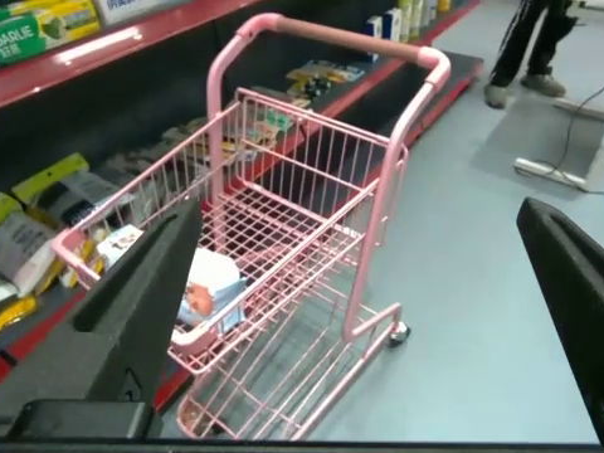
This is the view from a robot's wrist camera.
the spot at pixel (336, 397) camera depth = 1095 mm
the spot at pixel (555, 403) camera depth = 1106 mm
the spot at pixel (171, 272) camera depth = 105 mm
